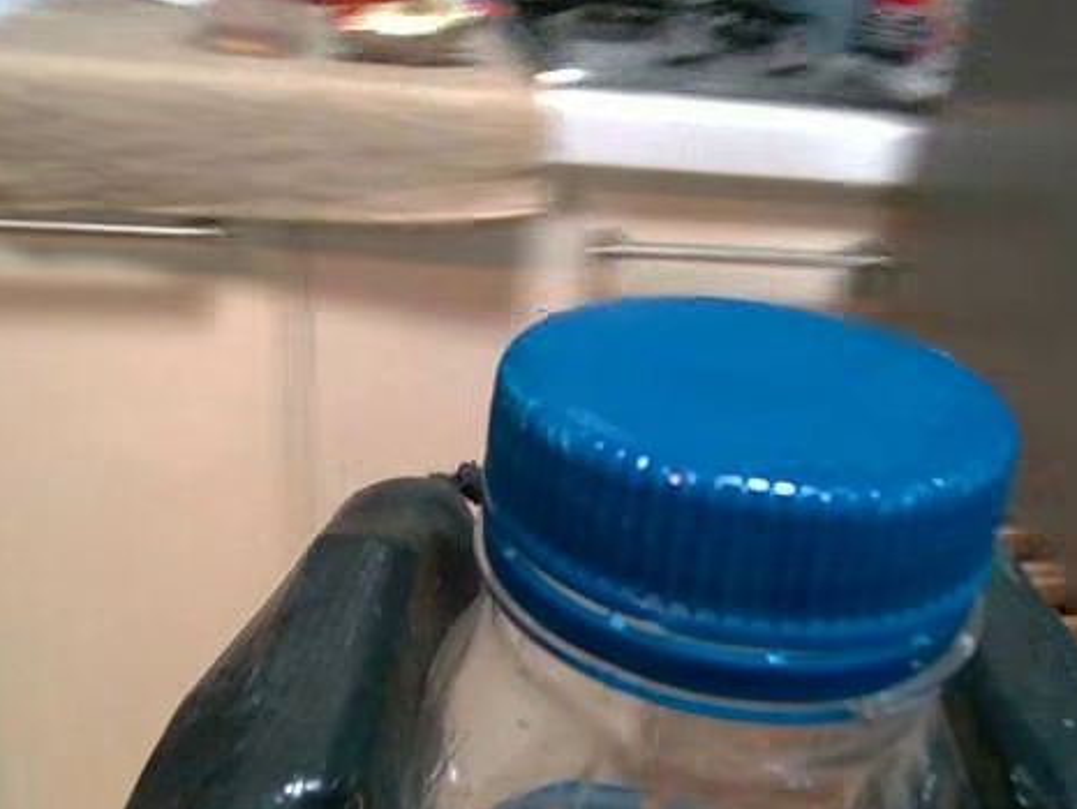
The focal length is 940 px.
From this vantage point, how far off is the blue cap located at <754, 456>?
About 5.7 cm from the camera.
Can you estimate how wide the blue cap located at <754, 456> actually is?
Approximately 3.5 cm.
